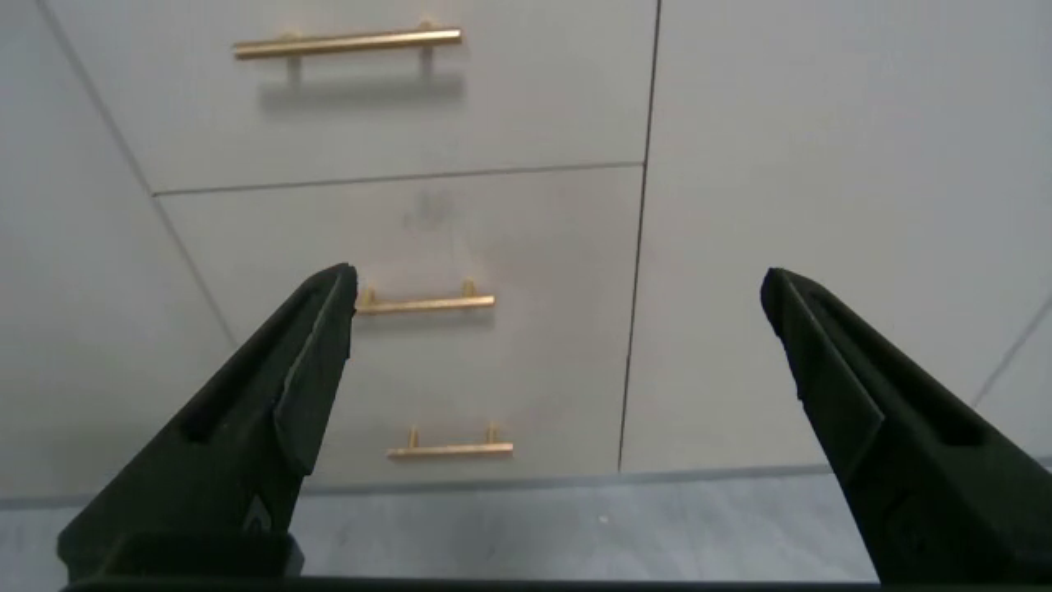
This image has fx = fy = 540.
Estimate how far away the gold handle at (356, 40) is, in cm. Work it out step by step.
Actual size ≈ 15.4 cm
Edge pixels: (233, 50), (461, 33)
Size in the image = √((461 − 233)² + (50 − 33)²) = 229 px
Distance from the camera = focal length × actual size ÷ size in the image = 540 × 15.4 ÷ 229 = 36.3 cm
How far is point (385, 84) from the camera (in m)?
0.41
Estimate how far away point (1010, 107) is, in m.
0.46
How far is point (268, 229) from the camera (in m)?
0.48
